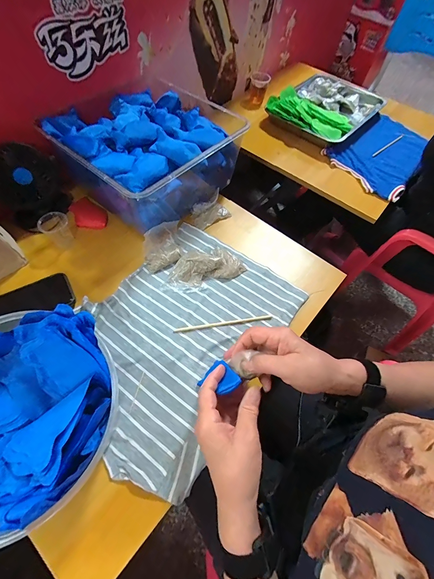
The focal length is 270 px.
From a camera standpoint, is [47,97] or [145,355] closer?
[145,355]

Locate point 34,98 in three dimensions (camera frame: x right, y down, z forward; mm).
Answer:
(-320, -335, 475)

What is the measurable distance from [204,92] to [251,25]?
0.791 feet

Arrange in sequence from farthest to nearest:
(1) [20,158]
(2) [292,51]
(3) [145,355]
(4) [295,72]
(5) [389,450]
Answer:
(2) [292,51] > (4) [295,72] > (1) [20,158] > (3) [145,355] > (5) [389,450]

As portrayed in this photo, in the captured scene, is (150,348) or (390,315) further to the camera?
(390,315)

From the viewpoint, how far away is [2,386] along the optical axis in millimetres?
335

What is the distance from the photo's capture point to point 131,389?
1.300ft

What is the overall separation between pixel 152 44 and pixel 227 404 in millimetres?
739

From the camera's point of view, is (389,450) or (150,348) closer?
(389,450)

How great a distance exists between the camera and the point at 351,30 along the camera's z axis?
1264 millimetres

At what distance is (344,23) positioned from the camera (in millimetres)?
1272

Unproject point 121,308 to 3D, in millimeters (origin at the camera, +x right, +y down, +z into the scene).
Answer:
(-162, 32, 459)

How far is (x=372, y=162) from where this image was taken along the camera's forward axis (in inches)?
30.80

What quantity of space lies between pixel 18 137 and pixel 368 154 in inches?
33.90

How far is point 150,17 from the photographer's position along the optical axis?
1.831 feet

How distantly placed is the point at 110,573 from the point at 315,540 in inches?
9.15

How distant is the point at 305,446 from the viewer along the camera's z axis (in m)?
0.447

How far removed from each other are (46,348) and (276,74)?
1256mm

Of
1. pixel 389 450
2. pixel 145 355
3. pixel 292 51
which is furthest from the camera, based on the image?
pixel 292 51

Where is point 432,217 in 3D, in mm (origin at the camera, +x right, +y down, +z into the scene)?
(593, -199, 747)

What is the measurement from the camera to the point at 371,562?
20.6 cm

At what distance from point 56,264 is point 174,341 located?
0.899ft

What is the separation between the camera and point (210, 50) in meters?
0.729
